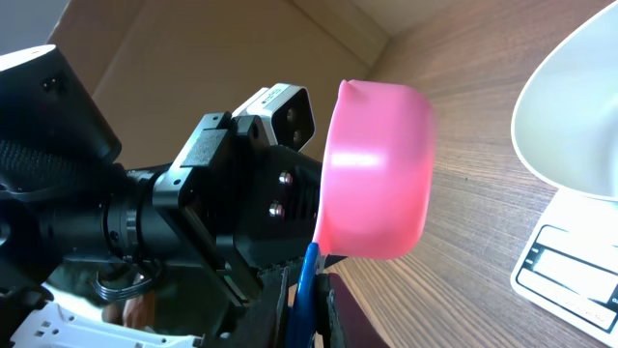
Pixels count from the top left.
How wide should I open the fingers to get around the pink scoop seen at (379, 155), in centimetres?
About 3.7 centimetres, judging by the image.

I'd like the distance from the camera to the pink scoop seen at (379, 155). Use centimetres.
I'd say 10.4 centimetres.

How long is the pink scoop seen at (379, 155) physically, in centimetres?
Roughly 6.5 centimetres.

